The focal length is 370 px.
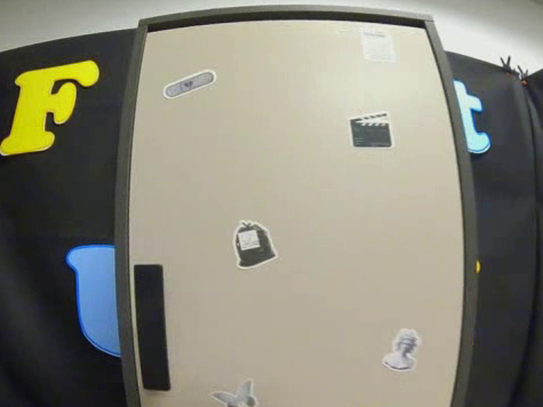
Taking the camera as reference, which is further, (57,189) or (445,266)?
(57,189)

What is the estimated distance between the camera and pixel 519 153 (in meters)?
0.960

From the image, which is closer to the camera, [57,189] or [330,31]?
[330,31]

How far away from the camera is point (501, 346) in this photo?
2.828ft

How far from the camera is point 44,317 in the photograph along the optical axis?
0.732m

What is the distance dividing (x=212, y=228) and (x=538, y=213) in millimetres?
1023

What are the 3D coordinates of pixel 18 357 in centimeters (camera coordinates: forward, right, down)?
(69.7, -65.4, 42.6)

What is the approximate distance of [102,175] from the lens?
817 millimetres

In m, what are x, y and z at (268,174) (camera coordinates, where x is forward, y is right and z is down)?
(0.418, -0.004, -0.038)

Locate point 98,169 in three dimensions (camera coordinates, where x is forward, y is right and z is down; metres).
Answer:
(0.819, -0.413, -0.104)

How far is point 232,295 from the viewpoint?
0.392 meters

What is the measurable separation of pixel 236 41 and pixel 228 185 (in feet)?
0.777

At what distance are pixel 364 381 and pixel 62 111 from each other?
3.165 ft

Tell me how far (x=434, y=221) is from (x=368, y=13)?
0.359 metres

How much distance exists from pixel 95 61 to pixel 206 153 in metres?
0.736

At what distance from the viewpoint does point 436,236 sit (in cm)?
40.5

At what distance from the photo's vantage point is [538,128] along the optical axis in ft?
3.029

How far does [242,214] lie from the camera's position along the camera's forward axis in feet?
1.339

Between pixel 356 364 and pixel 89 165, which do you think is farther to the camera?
pixel 89 165

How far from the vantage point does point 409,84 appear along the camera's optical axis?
1.452ft

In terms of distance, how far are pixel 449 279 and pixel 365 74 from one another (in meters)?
0.313
